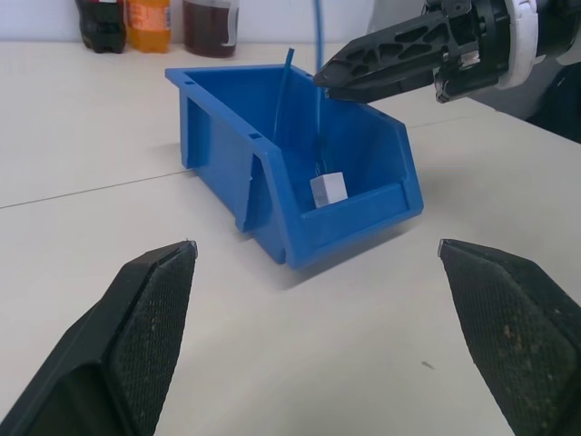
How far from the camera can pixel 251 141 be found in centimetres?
20.2

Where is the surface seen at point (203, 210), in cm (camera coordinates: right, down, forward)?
(-6.7, -0.7, 27.5)

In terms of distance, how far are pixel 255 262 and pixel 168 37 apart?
18.19 inches

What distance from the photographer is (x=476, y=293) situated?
0.084 m

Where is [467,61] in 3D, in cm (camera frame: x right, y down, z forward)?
(9.9, -8.9, 19.9)

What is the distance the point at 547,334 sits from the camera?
0.203ft

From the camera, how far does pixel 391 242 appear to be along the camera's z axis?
0.286m

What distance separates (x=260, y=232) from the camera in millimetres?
245

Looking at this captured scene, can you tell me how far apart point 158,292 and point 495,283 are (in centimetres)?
7.2

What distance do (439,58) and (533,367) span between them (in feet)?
0.596

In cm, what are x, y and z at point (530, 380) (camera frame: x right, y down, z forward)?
(4.5, 3.0, 6.6)

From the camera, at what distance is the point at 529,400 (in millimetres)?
66

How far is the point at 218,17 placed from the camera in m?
0.545

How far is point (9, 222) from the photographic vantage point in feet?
0.753

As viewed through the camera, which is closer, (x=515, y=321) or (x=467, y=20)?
(x=515, y=321)

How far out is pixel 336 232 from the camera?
222 millimetres

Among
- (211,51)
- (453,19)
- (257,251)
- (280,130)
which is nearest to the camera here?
(453,19)

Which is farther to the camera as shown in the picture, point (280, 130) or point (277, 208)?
point (280, 130)

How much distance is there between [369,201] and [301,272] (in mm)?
66

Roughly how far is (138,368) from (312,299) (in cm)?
17.1

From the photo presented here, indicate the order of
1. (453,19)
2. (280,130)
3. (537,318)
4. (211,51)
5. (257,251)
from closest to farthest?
(537,318), (453,19), (257,251), (280,130), (211,51)

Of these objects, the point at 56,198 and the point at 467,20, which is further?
the point at 56,198
